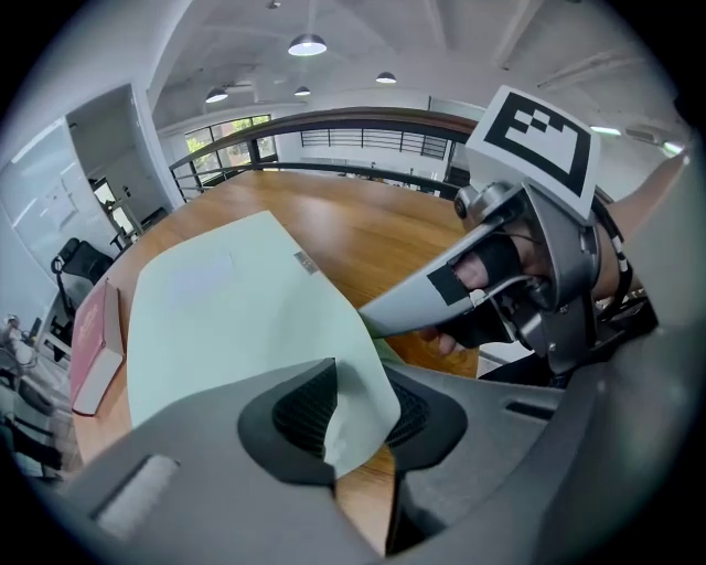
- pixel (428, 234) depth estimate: 30.6 centimetres
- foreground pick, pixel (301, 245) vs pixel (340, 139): Pixel (301, 245)
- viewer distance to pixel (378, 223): 32.7 centimetres
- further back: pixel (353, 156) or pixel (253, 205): Pixel (353, 156)
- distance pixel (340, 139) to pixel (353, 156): 79.1 centimetres
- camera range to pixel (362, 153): 499.7 centimetres
